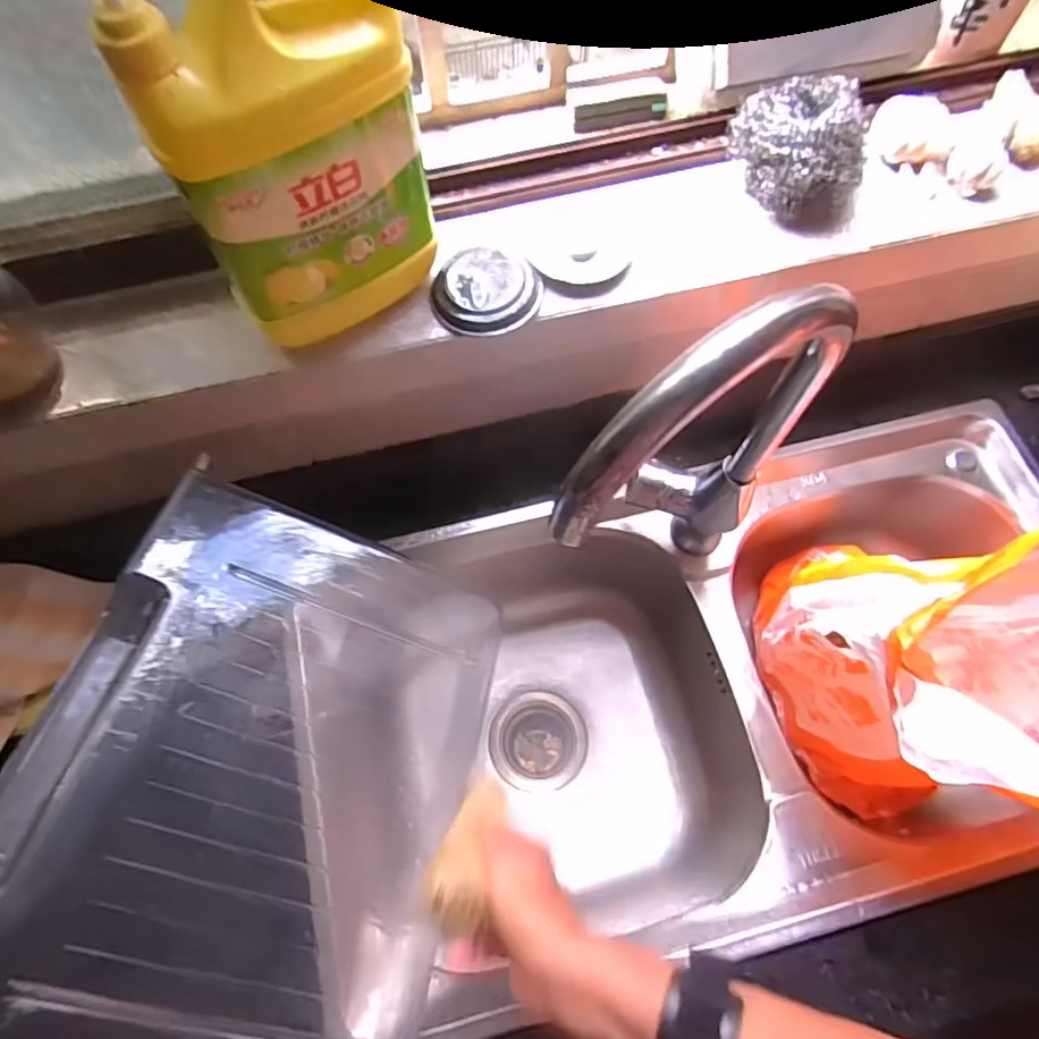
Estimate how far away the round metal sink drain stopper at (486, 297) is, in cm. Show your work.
Endpoints: (429, 289), (543, 289)
True span ≈ 8.6 cm
Apparent span = 543 − 429 = 114 px
Focal length ≈ 640 px
Distance from the camera = focal length × true span ÷ apparent span = 640 × 8.6 ÷ 114 = 48.3 cm
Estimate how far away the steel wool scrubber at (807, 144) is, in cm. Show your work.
Endpoints: (801, 75), (801, 233)
True span ≈ 12.5 cm
Apparent span = 233 − 75 = 158 px
Distance from the camera = focal length × true span ÷ apparent span = 640 × 12.5 ÷ 158 = 50.6 cm
